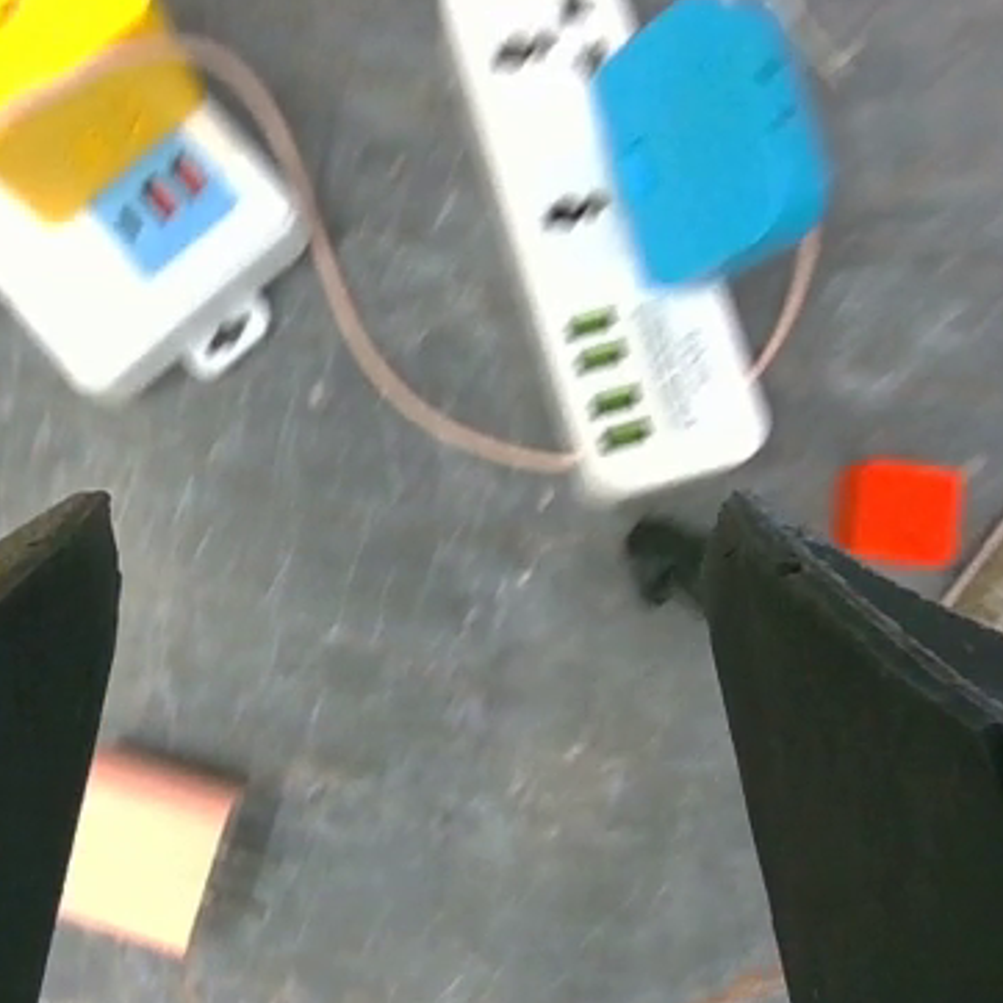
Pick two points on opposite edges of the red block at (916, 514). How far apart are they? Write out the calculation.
Physical size ≈ 3.3 cm
Edge pixels: (834, 504), (963, 521)
Apparent size = √((963 − 834)² + (521 − 504)²) = 130 px
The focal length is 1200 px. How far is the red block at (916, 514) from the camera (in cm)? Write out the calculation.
Distance from the camera = focal length × physical size / apparent size = 1200 × 3.3 / 130 = 30.5 cm
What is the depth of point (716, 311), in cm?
31.9
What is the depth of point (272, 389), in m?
0.353
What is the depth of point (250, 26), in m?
0.374
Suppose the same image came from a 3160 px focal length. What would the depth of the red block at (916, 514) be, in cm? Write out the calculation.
Distance from the camera = focal length × physical size / apparent size = 3160 × 3.3 / 130 = 80.2 cm
